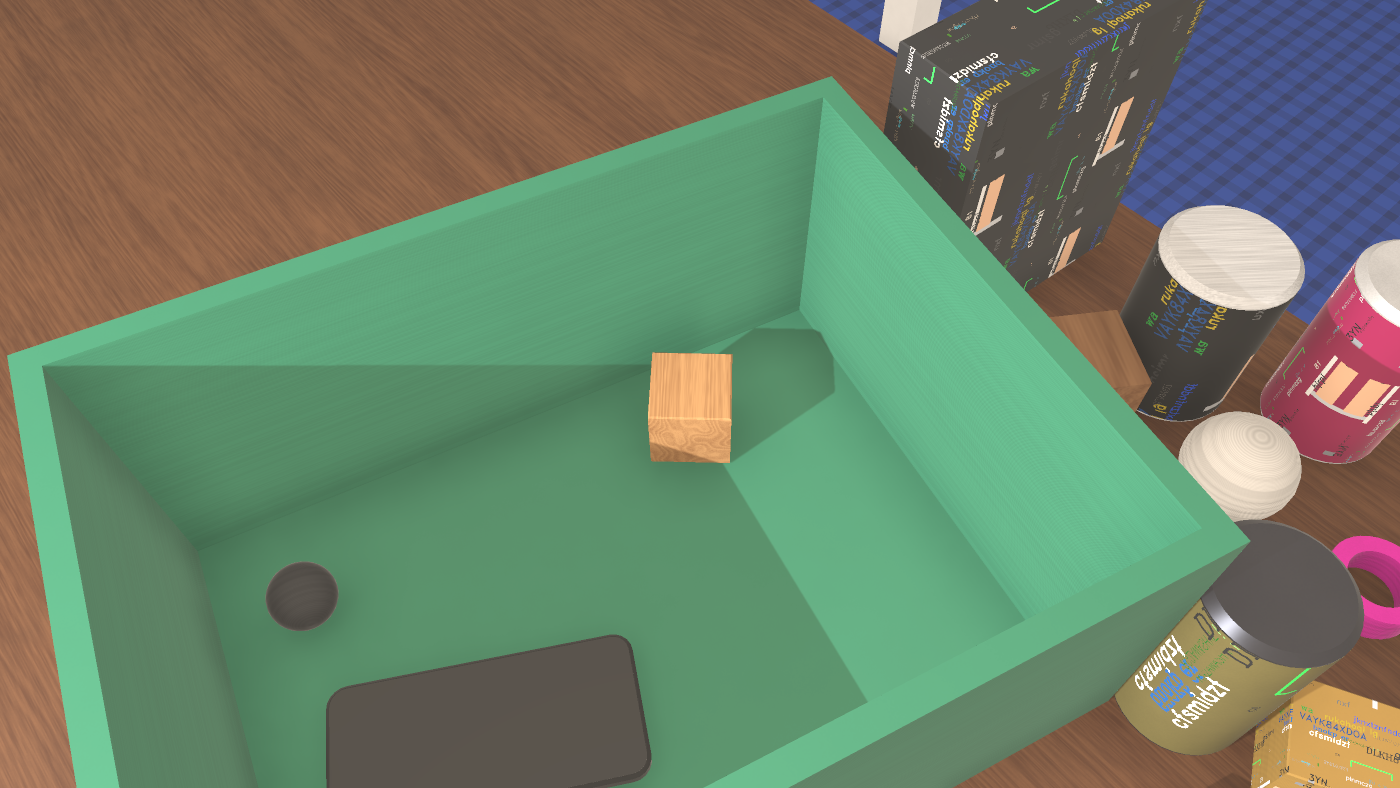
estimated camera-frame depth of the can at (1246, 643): 42.4 cm.
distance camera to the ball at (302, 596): 52.8 cm.
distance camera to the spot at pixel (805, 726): 52.2 cm.
